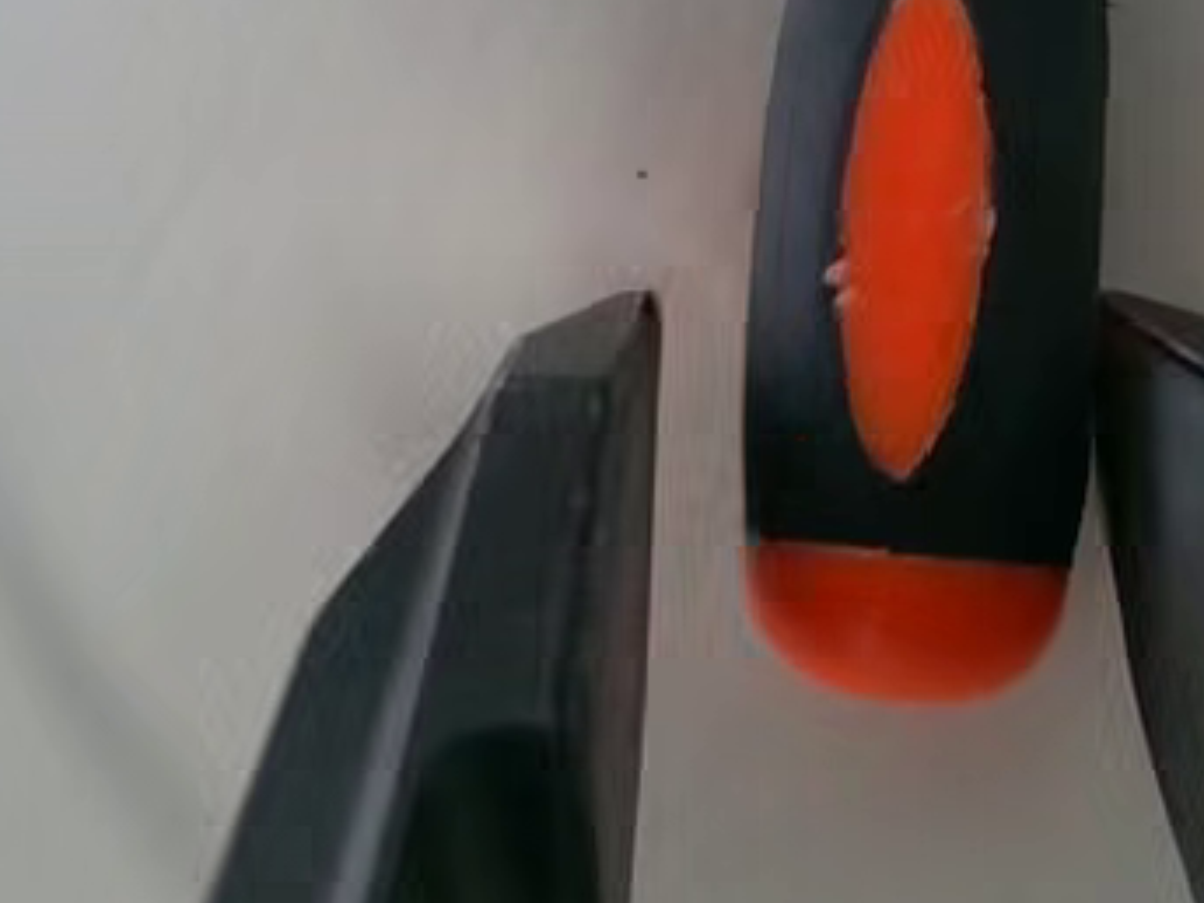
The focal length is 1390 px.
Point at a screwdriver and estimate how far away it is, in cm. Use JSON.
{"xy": [925, 232], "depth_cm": 8.7}
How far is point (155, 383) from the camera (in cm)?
11.1
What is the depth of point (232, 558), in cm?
10.7
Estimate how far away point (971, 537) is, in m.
0.09
